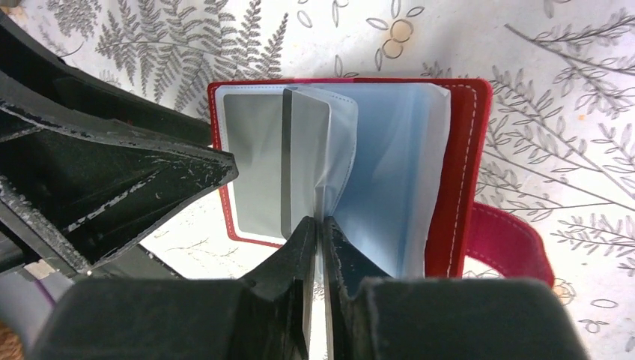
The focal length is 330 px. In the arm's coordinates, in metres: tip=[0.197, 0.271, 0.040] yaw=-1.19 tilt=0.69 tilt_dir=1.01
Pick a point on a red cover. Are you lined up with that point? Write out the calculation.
Red cover: at (448, 239)
Spot straight below the gripper: (347, 197)
Offset right in the image ≈ 0.055 m
Offset up in the image ≈ -0.004 m
Image right, in the arm's axes = (cos(yaw), sin(yaw)) = (cos(-1.19), sin(-1.19)) = (0.372, -0.928)
Image up, in the arm's axes = (-sin(yaw), cos(yaw)) = (0.928, 0.372)
Move = offset right · image right + offset up · image up = 0.055 · (0.372, -0.928) + (-0.004) · (0.928, 0.372) = (0.017, -0.053) m
New position = tip + move = (0.197, 0.271) + (0.017, -0.053) = (0.214, 0.218) m
Distance to move = √(0.017² + (-0.053)²) = 0.056 m
Lined up (within 0.02 m)? 0.056 ≥ 0.02, so no
